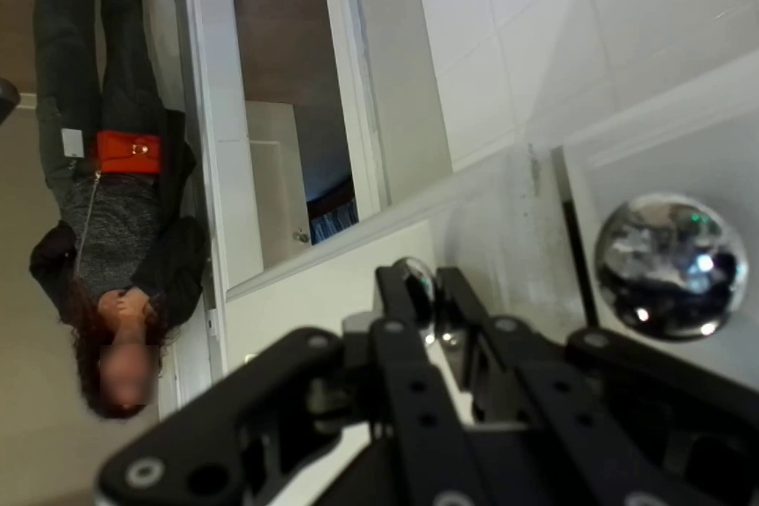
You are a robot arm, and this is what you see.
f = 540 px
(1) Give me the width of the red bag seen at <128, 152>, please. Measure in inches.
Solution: About 4.6 in
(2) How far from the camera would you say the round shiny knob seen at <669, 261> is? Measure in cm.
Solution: About 12.1 cm
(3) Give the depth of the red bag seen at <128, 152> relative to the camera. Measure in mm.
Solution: About 1633 mm
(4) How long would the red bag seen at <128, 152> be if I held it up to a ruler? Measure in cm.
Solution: About 18.5 cm
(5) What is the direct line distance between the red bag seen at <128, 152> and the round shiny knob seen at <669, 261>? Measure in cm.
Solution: About 167.9 cm
